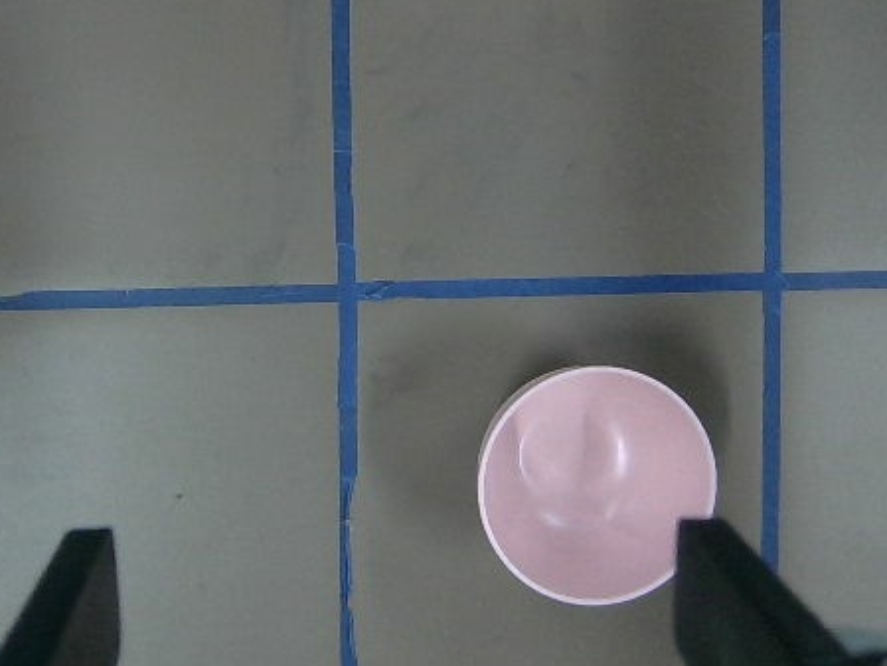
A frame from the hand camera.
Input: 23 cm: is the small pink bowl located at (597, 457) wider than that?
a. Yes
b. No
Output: b
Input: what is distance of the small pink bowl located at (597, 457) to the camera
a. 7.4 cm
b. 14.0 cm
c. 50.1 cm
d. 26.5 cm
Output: c
